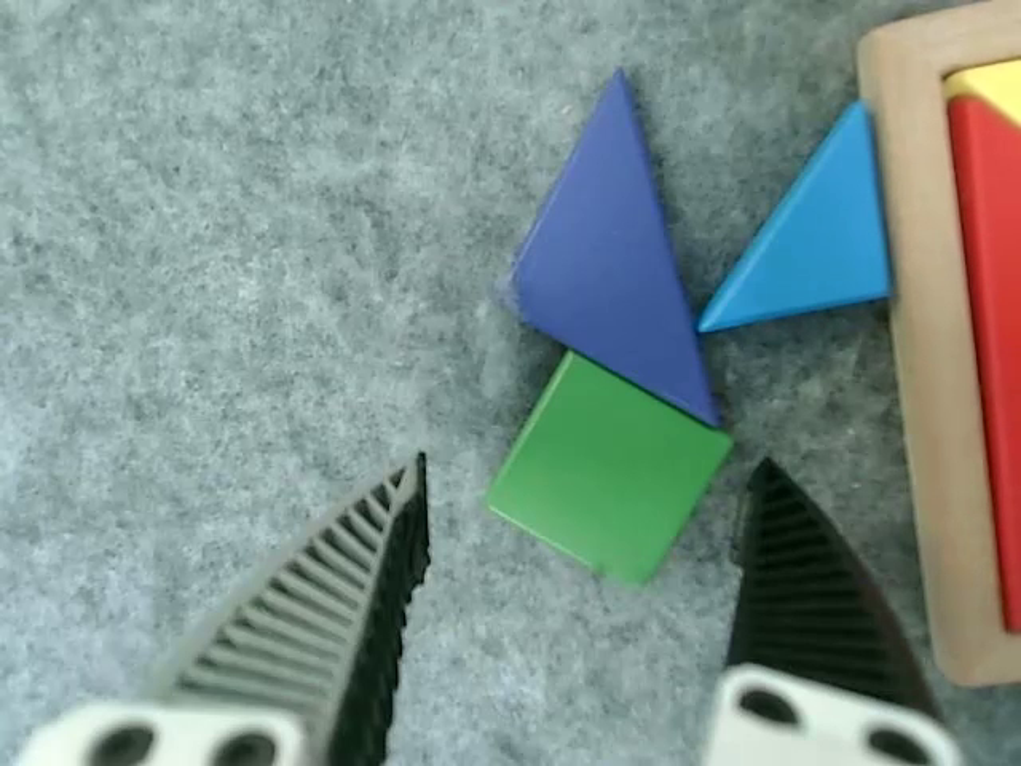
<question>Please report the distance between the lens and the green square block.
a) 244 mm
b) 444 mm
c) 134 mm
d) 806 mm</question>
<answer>c) 134 mm</answer>
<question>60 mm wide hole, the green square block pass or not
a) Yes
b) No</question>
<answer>a) Yes</answer>
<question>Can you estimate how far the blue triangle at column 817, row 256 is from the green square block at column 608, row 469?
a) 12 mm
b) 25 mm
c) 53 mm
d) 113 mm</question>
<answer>c) 53 mm</answer>
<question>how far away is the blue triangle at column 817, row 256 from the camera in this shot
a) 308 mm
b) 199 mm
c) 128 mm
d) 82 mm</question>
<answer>c) 128 mm</answer>
